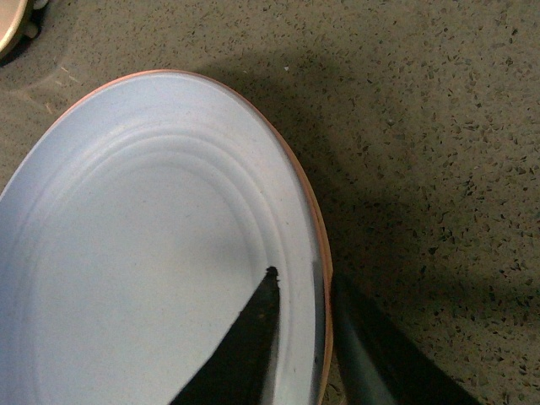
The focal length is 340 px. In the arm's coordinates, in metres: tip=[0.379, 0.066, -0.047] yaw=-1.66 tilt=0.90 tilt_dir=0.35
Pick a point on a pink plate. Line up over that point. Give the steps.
Pink plate: pixel (314, 211)
Going straight down, the gripper lands at: (301, 282)
Gap right in the picture ≈ 0.003 m
Gap up in the picture ≈ 0.023 m
Picture right, in the arm's axes = (cos(yaw), sin(yaw)) = (cos(-1.66), sin(-1.66)) = (-0.089, -0.996)
Picture up, in the arm's axes = (-sin(yaw), cos(yaw)) = (0.996, -0.089)
Move = gap right × picture right + gap up × picture up = 0.003 × (-0.089, -0.996) + 0.023 × (0.996, -0.089) = (0.023, -0.005) m
New position = tip + move = (0.379, 0.066) + (0.023, -0.005) = (0.402, 0.061) m
Length of the move = √(0.023² + (-0.005)²) = 0.024 m
Lined up before moving (within 0.02 m)? 0.024 ≥ 0.02, so no
